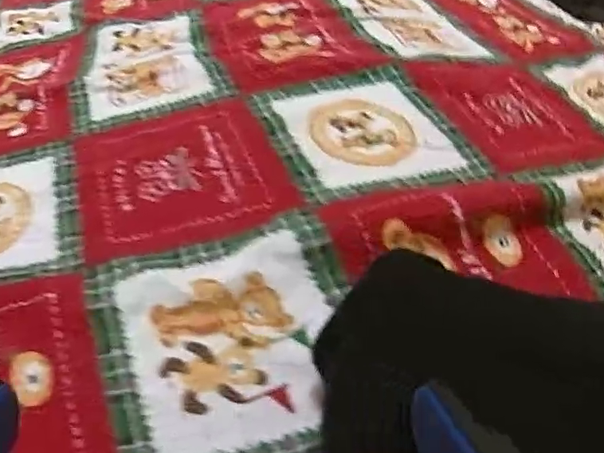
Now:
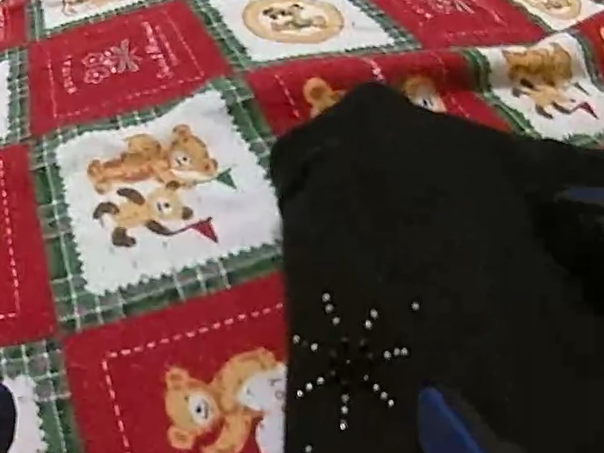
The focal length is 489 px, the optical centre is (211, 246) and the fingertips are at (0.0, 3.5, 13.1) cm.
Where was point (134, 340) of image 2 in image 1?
out of view
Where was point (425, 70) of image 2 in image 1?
[503, 208]
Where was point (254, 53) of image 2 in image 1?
[325, 177]
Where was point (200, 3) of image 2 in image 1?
[261, 105]
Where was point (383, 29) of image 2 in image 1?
[456, 149]
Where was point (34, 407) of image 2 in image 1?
out of view
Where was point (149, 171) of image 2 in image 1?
[219, 323]
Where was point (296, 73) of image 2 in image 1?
[373, 211]
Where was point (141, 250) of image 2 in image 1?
[213, 419]
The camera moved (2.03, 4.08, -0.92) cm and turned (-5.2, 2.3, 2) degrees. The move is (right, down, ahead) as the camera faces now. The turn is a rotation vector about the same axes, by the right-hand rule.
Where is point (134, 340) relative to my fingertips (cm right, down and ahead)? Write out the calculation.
In image 1: out of view, so can't triangulate
Estimated depth ≈ 14.6 cm
Right of the camera = (x − centre x) × depth / focal length = (134 − 211) × 14.6 / 489 = -2.3 cm
Down from the camera = (y − centre y) × depth / focal length = (340 − 246) × 14.6 / 489 = 2.8 cm
Offset = (right, down, depth) − fingertips = (-2.3, 2.8, 14.6) − (0.0, 3.5, 13.1) = (-2.3, -0.7, 1.5) cm
Between the fingers? no
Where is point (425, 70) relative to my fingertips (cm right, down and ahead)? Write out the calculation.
In image 1: (503, 208)
Lens distortion: too large to triangulate
Estimated depth ≈ 18.7 cm
Right of the camera ≈ 9.2 cm
Down from the camera ≈ -7.6 cm
Offset = (right, down, depth) − fingertips = (9.2, -7.6, 18.7) − (0.0, 3.5, 13.1) = (9.2, -11.1, 5.6) cm
Between the fingers? no
